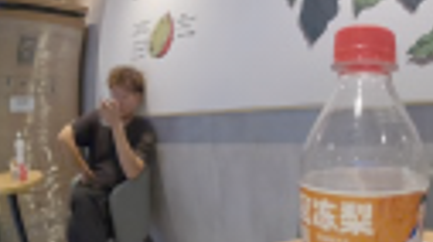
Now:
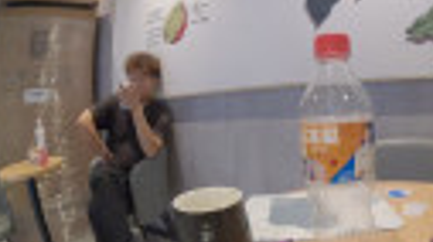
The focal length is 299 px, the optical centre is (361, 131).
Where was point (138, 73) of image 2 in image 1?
[120, 88]
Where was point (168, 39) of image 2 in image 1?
[154, 52]
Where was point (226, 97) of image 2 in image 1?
[212, 118]
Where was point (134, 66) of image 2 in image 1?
[117, 81]
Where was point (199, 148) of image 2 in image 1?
[183, 171]
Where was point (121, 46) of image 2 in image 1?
[106, 57]
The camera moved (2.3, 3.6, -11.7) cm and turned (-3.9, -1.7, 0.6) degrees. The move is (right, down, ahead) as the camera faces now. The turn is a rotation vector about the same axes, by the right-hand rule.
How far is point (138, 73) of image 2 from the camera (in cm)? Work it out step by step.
Same point in image 1: (120, 88)
Lens distortion: too large to triangulate
Depth by eye ≈ 139.5 cm
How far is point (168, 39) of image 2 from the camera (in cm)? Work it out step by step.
Same point in image 1: (154, 52)
Lens distortion: too large to triangulate
Depth by eye ≈ 150.7 cm
